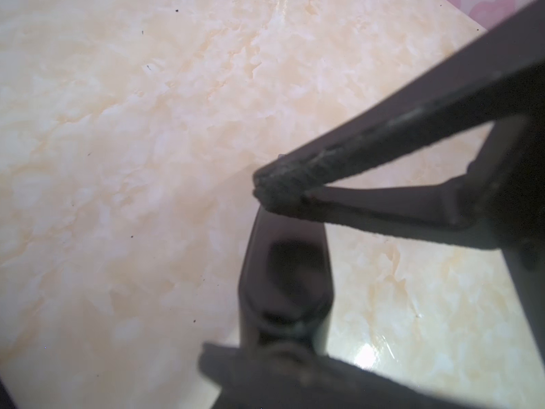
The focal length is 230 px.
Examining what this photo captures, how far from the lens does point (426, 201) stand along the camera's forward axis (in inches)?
2.83

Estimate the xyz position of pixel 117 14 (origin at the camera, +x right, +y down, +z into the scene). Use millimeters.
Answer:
(-165, -190, 251)

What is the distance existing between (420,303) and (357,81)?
0.231 meters

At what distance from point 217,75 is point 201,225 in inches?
5.99

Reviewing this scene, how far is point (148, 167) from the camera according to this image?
0.195 meters

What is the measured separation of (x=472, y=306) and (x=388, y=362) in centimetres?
9.3

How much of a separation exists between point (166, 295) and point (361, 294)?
0.483 ft

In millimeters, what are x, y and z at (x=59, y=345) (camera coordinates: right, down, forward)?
(-131, 81, 146)

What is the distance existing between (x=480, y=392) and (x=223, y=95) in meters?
0.320

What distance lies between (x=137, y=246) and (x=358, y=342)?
0.176 meters

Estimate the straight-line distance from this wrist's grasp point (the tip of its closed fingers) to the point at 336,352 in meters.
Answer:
0.097

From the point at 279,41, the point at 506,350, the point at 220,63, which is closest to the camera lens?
the point at 506,350

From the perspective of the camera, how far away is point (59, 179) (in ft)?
0.597

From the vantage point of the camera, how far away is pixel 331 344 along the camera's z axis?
16.6 cm

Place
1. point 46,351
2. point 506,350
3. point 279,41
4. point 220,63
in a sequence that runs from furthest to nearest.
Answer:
point 279,41, point 220,63, point 506,350, point 46,351

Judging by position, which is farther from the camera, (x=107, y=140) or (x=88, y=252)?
(x=107, y=140)

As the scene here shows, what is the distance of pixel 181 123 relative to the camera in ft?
0.703

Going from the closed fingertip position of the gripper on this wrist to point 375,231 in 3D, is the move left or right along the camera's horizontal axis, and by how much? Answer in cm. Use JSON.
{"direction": "right", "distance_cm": 3.1}

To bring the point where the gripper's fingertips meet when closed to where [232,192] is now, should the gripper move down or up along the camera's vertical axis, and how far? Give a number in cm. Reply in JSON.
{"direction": "up", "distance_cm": 6.0}

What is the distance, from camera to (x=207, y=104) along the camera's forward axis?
0.742 feet

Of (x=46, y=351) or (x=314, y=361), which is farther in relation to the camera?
(x=46, y=351)

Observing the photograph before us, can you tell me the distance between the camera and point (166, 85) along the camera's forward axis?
22.7 cm

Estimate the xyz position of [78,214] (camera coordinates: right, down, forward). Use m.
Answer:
(-0.142, 0.007, 0.175)

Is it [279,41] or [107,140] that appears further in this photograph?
[279,41]

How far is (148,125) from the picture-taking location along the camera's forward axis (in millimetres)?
209

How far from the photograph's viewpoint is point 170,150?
203 millimetres

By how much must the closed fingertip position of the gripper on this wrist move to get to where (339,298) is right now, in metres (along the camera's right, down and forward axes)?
(0.050, 0.019, 0.084)
